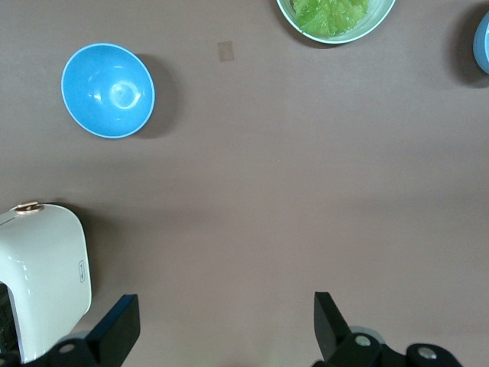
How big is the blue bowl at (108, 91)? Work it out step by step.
True size ≈ 13.5 cm
Edge pixels: (76, 121), (139, 59)
Size in the image = √((139 - 76)² + (121 - 59)²) = 88 px
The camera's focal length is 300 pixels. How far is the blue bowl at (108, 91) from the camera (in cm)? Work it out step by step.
Depth = focal length × true size / size in the image = 300 × 13.5 / 88 = 46.0 cm
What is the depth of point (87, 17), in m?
0.46
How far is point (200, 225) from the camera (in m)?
0.55
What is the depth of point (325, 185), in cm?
54.4
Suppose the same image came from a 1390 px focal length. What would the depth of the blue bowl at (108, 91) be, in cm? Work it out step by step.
Depth = focal length × true size / size in the image = 1390 × 13.5 / 88 = 213.2 cm
